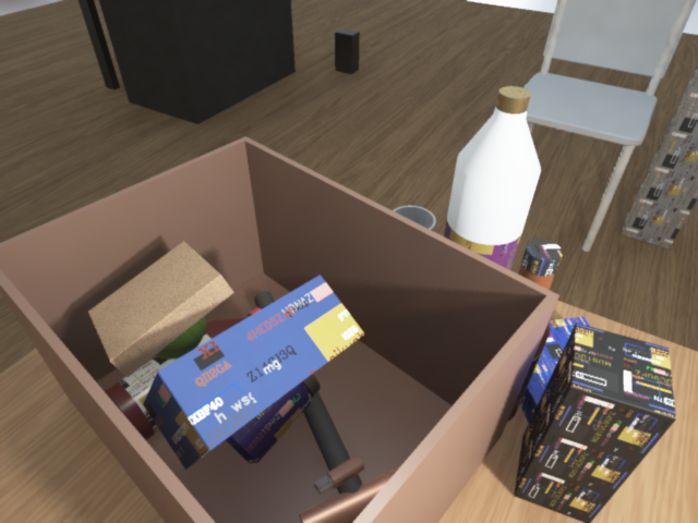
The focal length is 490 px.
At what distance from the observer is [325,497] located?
1.608 ft

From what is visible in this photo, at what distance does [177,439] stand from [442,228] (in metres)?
1.647

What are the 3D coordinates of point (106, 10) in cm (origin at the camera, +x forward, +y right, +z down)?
(244.8, -120.4, -124.7)

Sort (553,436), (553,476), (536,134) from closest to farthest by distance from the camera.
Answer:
(553,436) → (553,476) → (536,134)

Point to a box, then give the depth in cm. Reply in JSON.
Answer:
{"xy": [248, 368], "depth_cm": 37.7}

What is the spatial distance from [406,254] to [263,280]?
29.7 centimetres

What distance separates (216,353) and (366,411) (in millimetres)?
248

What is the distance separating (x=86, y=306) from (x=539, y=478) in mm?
491

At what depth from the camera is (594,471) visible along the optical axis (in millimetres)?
422

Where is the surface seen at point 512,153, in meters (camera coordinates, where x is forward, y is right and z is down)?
(0.491, 0.162, -0.108)

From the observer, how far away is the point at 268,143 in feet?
8.009

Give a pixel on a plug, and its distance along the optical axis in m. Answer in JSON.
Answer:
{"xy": [339, 475], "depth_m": 0.471}

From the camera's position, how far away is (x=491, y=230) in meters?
0.537

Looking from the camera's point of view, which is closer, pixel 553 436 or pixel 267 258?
pixel 553 436

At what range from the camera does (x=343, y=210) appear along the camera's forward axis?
528 millimetres

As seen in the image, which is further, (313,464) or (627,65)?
(627,65)

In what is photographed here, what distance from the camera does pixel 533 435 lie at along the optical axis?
475mm

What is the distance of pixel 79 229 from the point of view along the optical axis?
1.594 feet

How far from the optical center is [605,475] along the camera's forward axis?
0.420m
